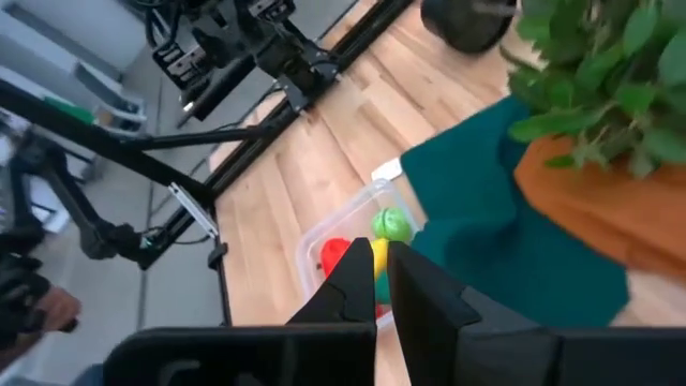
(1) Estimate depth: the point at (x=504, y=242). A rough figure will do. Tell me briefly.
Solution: From the viewpoint of this photo, the point at (x=504, y=242) is 15 inches away.
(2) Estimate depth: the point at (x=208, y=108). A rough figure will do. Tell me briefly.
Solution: From the viewpoint of this photo, the point at (x=208, y=108) is 41 inches away.
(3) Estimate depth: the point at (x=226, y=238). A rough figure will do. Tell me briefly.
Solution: From the viewpoint of this photo, the point at (x=226, y=238) is 29 inches away.
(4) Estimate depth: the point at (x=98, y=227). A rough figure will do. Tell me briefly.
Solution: From the viewpoint of this photo, the point at (x=98, y=227) is 31 inches away.
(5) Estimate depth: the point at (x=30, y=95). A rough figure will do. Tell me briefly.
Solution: From the viewpoint of this photo, the point at (x=30, y=95) is 23 inches away.
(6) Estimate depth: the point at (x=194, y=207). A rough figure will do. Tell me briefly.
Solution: From the viewpoint of this photo, the point at (x=194, y=207) is 31 inches away.
